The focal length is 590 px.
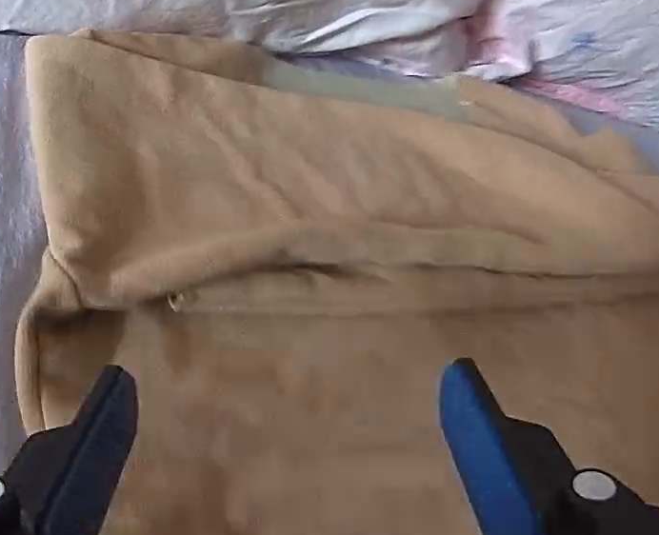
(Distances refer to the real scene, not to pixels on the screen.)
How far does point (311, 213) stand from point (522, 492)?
0.213 metres

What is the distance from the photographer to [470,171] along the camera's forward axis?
0.369m

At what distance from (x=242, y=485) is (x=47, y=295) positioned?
0.090 meters

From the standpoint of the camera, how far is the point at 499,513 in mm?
86

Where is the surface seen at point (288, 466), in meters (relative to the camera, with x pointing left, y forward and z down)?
(0.013, 0.189, 0.067)

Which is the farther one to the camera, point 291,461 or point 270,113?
point 270,113

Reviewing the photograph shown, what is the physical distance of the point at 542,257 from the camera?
32.6cm

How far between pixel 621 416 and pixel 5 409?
0.271 metres

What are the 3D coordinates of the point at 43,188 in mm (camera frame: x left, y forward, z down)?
(115, 215, -31)

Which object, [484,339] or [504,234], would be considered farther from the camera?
[504,234]

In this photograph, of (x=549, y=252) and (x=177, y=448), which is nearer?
(x=177, y=448)

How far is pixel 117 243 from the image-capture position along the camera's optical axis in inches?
8.36

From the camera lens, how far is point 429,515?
195 millimetres

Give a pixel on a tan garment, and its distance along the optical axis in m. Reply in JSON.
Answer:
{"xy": [341, 366], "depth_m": 0.225}

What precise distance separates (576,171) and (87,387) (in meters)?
0.358

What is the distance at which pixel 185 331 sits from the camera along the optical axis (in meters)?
0.206

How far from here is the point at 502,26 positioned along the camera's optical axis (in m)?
0.467

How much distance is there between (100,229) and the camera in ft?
0.688
